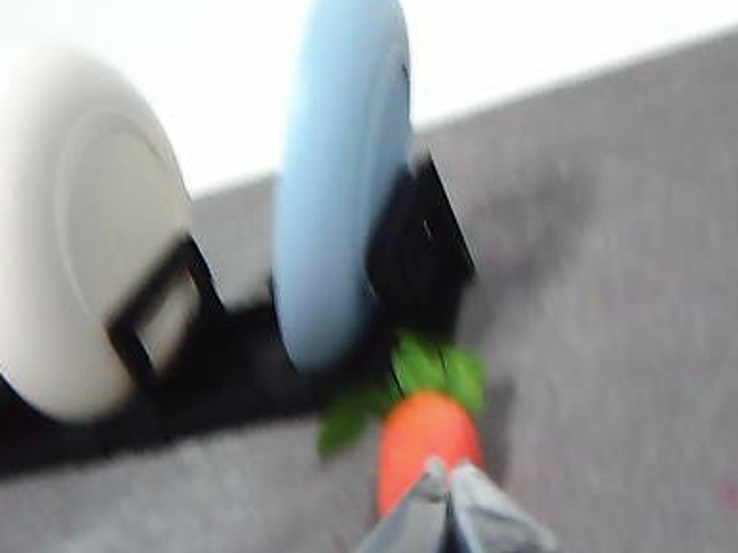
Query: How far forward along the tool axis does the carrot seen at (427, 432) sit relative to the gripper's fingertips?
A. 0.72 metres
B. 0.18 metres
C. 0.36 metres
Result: B
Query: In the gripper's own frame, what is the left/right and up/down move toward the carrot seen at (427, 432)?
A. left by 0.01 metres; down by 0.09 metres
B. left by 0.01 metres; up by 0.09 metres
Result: A
